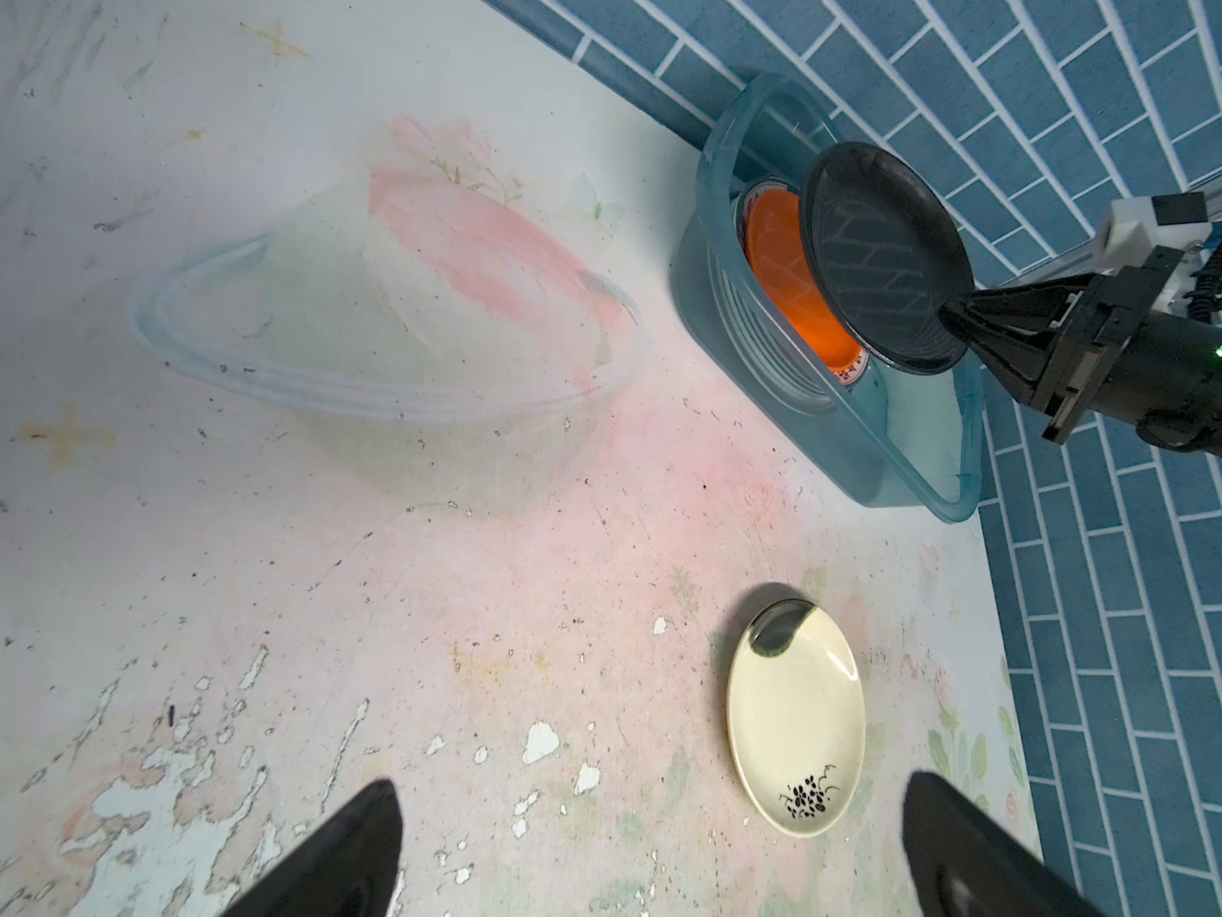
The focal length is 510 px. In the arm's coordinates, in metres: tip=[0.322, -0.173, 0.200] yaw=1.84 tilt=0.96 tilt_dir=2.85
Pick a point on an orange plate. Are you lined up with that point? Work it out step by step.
Orange plate: pixel (774, 234)
Spot straight below the gripper: (395, 725)
Error right in the picture ≈ 0.223 m
Error up in the picture ≈ 0.334 m
Picture right, in the arm's axes = (cos(yaw), sin(yaw)) = (cos(1.84), sin(1.84)) = (-0.266, 0.964)
Picture up, in the arm's axes = (-sin(yaw), cos(yaw)) = (-0.964, -0.266)
Move = error right · picture right + error up · picture up = 0.223 · (-0.266, 0.964) + 0.334 · (-0.964, -0.266) = (-0.381, 0.126) m
New position = tip + move = (0.322, -0.173) + (-0.381, 0.126) = (-0.059, -0.047) m
Distance to move = √((-0.381)² + 0.126²) = 0.401 m
Lined up (within 0.02 m)? 0.401 ≥ 0.02, so no
